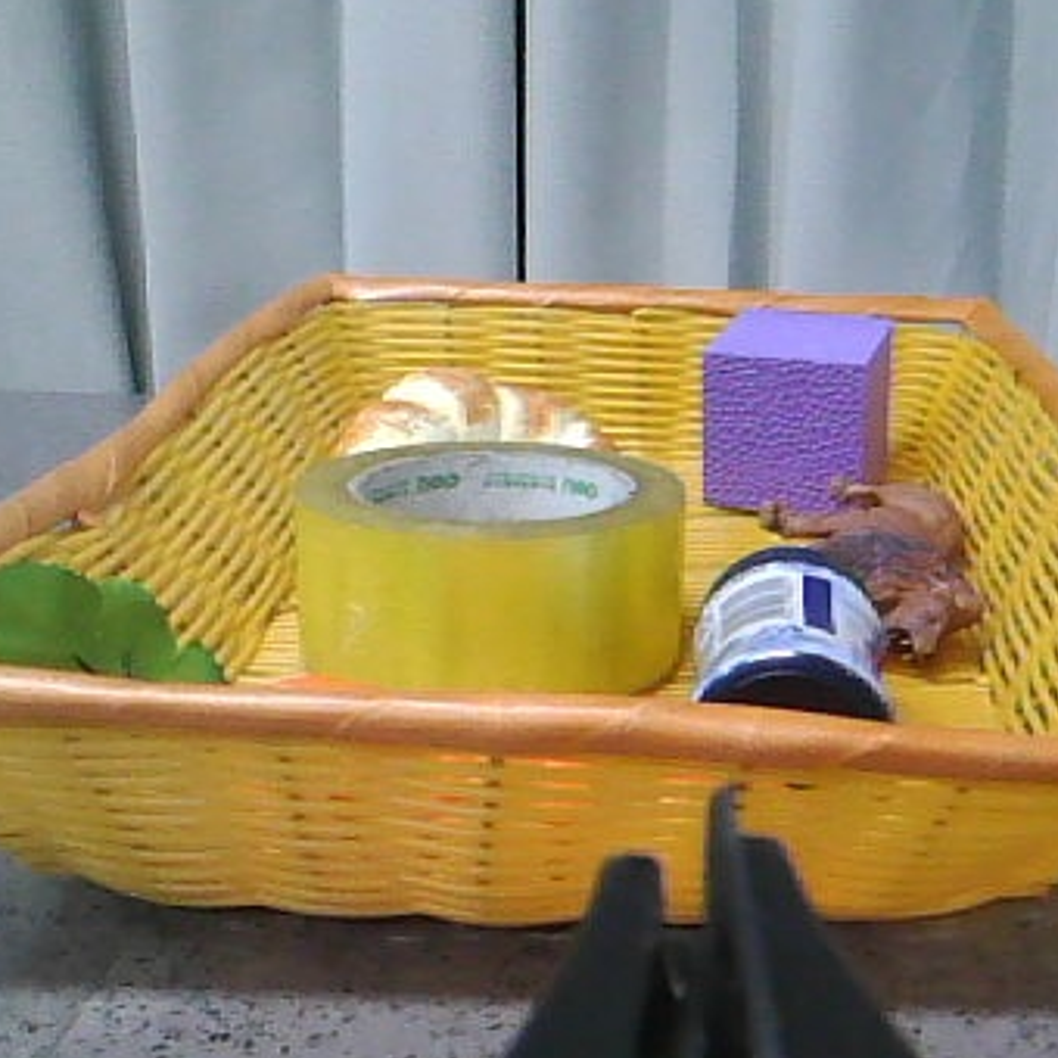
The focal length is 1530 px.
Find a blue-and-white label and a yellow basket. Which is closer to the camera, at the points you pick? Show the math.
Blue-and-white label: at (791, 636), depth ≈ 33.9 cm
Yellow basket: at (521, 785), depth ≈ 27.7 cm
Compare the depths: 27.7 < 33.9
Closer: yellow basket
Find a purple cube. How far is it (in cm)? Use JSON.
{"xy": [798, 402], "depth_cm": 53.8}
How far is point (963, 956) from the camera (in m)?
0.317
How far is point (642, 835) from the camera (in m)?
0.288
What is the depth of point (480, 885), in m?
0.299
